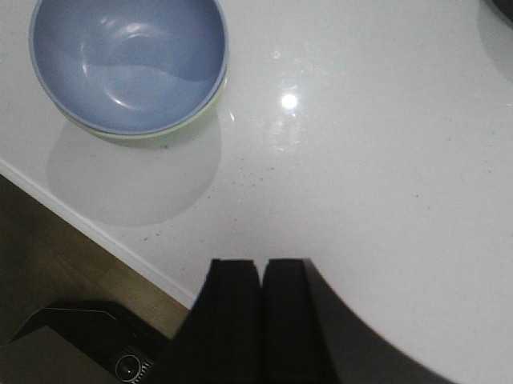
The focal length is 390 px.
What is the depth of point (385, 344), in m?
0.079
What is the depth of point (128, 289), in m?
0.999
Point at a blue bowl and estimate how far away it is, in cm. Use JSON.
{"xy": [129, 67], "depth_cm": 33.9}
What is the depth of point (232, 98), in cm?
35.1
